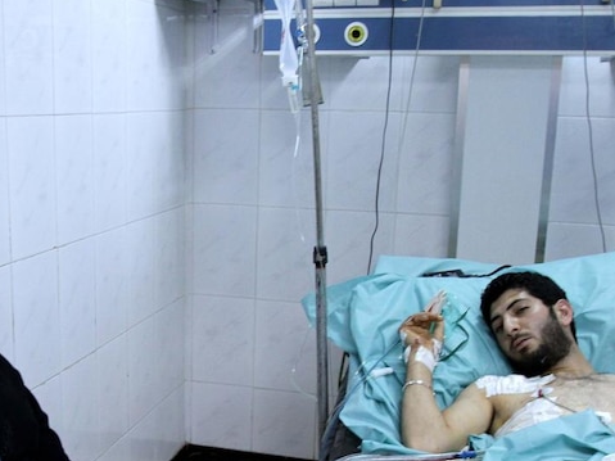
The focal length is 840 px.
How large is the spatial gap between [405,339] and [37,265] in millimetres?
1005

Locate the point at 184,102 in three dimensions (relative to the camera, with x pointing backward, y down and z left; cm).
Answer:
(-318, -49, 47)

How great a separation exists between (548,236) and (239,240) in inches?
44.7

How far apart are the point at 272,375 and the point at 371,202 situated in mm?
803

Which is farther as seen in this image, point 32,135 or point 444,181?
point 444,181

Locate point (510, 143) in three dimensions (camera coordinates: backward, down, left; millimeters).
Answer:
(-2719, -276, -640)

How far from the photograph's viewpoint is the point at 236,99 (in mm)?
3154

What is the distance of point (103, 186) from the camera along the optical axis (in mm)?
2578

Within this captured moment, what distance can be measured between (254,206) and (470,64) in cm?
98

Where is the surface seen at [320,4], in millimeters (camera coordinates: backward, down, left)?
(-2776, -742, -40)

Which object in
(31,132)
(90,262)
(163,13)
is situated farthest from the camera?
(163,13)

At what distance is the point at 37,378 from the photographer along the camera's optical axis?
7.32ft

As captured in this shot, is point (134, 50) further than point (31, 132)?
Yes

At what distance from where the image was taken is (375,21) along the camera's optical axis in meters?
2.73

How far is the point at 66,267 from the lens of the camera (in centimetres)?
237

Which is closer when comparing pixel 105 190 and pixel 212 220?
pixel 105 190

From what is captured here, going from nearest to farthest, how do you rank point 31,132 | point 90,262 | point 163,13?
point 31,132, point 90,262, point 163,13

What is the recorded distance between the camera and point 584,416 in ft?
6.02

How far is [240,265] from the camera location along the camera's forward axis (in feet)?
10.7

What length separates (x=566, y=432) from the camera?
1.80 meters

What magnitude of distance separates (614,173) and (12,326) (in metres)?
2.03

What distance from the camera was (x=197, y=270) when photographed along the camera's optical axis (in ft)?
10.9

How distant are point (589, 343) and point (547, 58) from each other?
0.89 m
